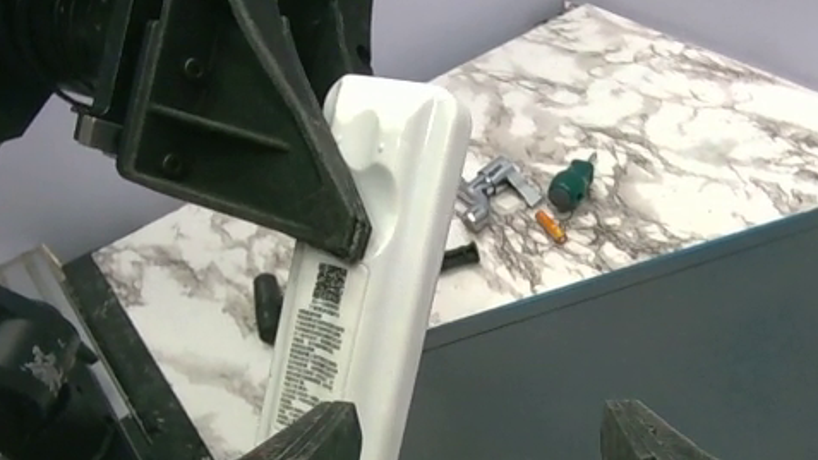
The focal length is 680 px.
The dark grey slab seen at [774, 340], left or right of the fingertips, and how much? In inches, please. Leave out the unit. Use signs: + is left.
-7.7
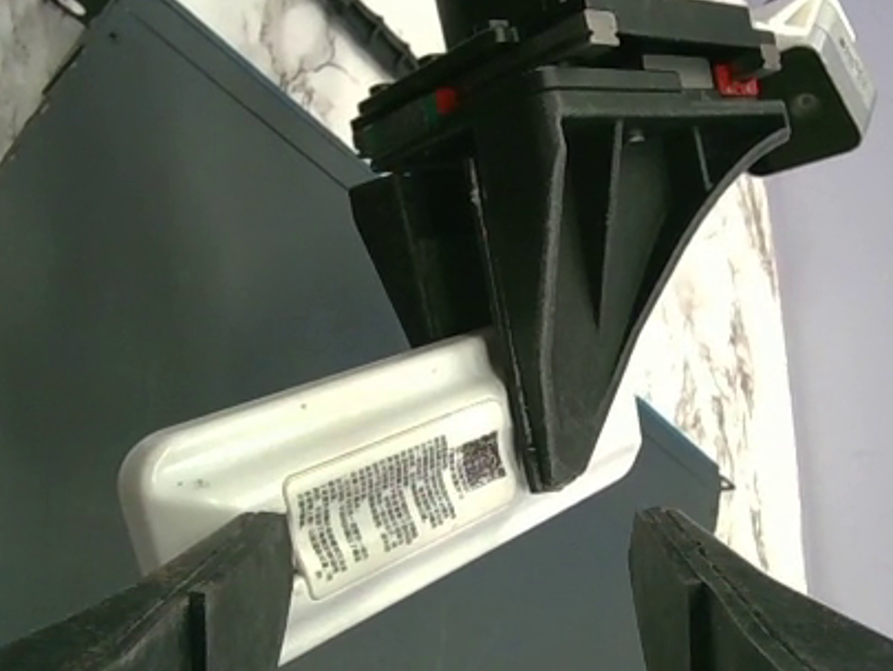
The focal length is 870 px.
The dark grey slab seen at [159, 265], left or right of the fingertips, and how much? In inches, please. Leave out the unit. Count left as positive.
+4.6
